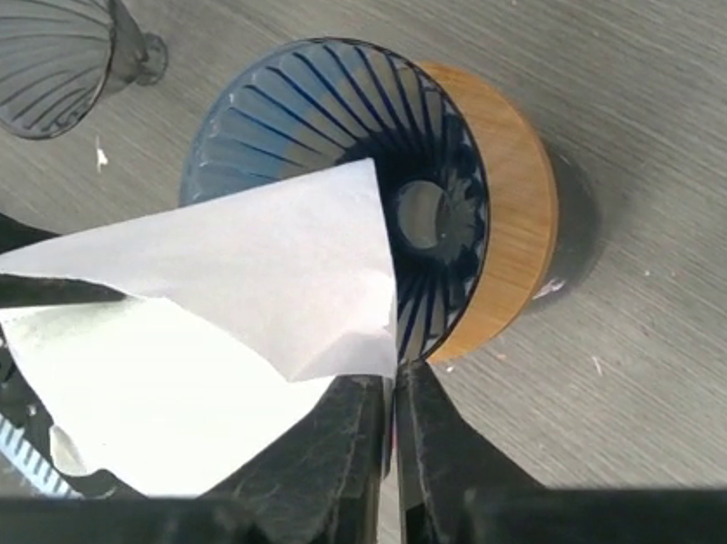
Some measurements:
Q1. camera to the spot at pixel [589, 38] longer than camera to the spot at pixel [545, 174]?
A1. Yes.

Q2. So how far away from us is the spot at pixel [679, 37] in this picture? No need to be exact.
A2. I'd estimate 0.34 meters.

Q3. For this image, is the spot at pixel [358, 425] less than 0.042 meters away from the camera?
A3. No.

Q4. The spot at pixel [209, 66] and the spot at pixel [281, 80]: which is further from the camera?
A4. The spot at pixel [209, 66] is the more distant one.

